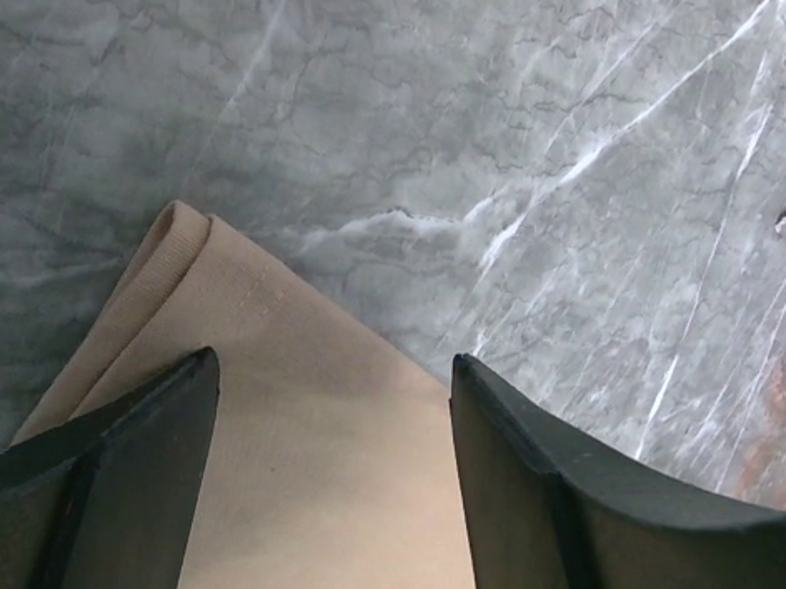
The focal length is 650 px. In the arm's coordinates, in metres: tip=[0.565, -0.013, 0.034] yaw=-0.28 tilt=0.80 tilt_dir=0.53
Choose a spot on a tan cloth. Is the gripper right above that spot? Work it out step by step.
Tan cloth: at (328, 566)
Going straight down, the gripper lands at: (293, 342)
Offset right in the image ~ 0.012 m
Offset up in the image ~ -0.080 m
Image right, in the arm's axes = (cos(yaw), sin(yaw)) = (cos(-0.28), sin(-0.28)) = (0.961, -0.276)
Image up, in the arm's axes = (-sin(yaw), cos(yaw)) = (0.276, 0.961)
Move = offset right * image right + offset up * image up = 0.012 * (0.961, -0.276) + (-0.080) * (0.276, 0.961) = (-0.011, -0.080) m
Goal = tip + move = (0.565, -0.013) + (-0.011, -0.080) = (0.554, -0.093) m
Distance to move = sqrt((-0.011)**2 + (-0.080)**2) = 0.081 m
Lined up (within 0.02 m)? 0.081 >= 0.02, so no
